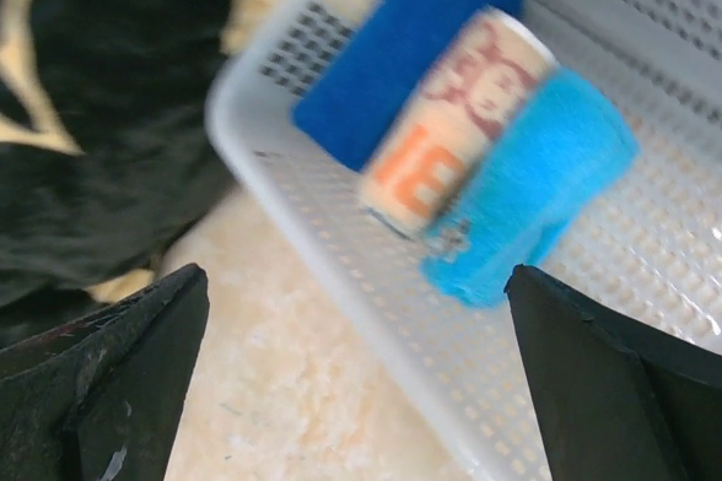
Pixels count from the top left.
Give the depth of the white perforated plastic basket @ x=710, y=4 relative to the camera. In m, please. 0.269
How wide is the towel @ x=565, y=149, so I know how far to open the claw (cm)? 6.2
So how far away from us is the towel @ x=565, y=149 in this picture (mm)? 281
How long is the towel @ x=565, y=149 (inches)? 5.3
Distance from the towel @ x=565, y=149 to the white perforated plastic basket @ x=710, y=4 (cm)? 10.3
